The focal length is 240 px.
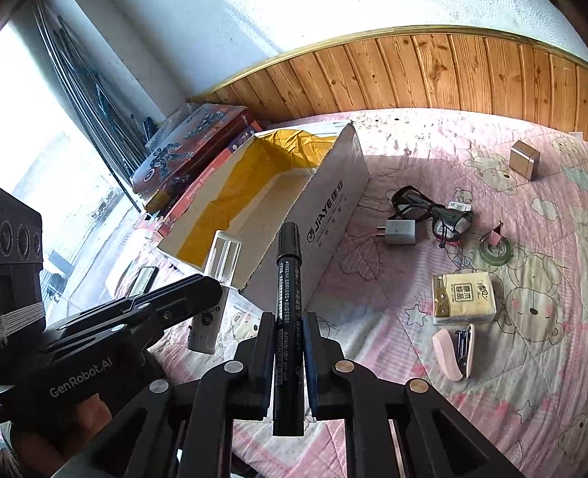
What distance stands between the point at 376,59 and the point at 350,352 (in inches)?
25.51

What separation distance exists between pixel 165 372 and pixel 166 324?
1.036 ft

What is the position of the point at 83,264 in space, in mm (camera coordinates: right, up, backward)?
(-3965, -388, -3294)

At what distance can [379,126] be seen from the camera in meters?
0.530

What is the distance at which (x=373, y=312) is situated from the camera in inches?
10.66

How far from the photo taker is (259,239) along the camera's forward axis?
1.448 feet

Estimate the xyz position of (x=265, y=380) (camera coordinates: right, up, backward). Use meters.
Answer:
(-0.010, -0.047, -0.072)

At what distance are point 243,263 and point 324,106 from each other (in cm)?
55.6

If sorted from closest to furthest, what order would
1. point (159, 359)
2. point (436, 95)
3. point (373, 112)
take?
point (159, 359)
point (436, 95)
point (373, 112)

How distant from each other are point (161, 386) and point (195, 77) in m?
1.050

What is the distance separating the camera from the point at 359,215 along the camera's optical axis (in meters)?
0.379

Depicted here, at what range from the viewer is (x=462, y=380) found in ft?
0.569

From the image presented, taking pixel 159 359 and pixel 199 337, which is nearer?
pixel 199 337

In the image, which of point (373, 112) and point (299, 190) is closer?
point (299, 190)

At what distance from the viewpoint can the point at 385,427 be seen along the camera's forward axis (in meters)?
0.046

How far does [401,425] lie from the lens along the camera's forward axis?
0.176 feet

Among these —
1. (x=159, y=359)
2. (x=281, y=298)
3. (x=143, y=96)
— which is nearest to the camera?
(x=281, y=298)

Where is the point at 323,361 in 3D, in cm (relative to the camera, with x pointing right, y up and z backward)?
(1.1, -4.4, -7.9)

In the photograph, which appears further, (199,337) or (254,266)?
(254,266)

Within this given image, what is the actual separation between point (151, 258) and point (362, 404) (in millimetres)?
674

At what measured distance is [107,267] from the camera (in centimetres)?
328.6

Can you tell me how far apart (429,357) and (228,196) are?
16.57 inches

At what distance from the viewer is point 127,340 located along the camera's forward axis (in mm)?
77
